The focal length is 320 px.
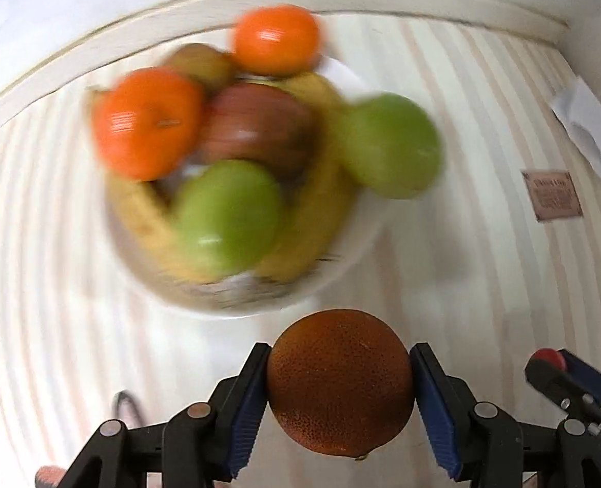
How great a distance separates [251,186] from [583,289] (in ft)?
0.958

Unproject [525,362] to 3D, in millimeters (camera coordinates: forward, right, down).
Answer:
(187, 174, 91)

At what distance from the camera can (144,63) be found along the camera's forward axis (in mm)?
255

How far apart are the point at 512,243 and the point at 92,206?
344 mm

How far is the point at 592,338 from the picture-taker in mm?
188

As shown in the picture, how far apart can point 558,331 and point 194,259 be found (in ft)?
0.910

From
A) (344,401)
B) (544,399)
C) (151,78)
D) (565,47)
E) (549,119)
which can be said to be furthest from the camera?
(565,47)

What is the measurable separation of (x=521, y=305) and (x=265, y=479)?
0.233 meters

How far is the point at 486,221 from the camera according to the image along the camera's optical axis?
21.3 cm

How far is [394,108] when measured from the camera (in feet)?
0.471

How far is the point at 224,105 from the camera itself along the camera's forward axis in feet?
0.529

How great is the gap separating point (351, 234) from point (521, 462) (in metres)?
0.152

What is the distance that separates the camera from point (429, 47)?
25.4 centimetres

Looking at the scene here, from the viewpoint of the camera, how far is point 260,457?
0.177 metres

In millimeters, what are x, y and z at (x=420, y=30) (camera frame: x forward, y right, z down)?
(261, 118, -231)

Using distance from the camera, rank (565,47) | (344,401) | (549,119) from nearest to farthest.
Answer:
1. (344,401)
2. (549,119)
3. (565,47)

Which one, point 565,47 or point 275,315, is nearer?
point 275,315

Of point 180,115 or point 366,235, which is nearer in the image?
point 180,115

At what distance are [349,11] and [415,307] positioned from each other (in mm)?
300

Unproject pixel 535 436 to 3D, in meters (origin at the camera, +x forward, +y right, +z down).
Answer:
(0.053, 0.060, 0.050)

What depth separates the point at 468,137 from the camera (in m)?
0.230

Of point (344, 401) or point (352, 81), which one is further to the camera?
point (352, 81)

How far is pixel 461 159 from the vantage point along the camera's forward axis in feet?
0.737
